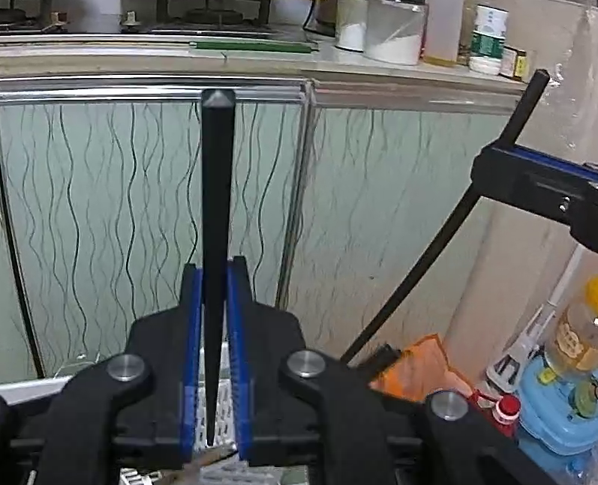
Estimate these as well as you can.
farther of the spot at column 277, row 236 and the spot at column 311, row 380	spot at column 277, row 236
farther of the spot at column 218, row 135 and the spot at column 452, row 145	spot at column 452, row 145
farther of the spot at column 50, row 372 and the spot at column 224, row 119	spot at column 50, row 372
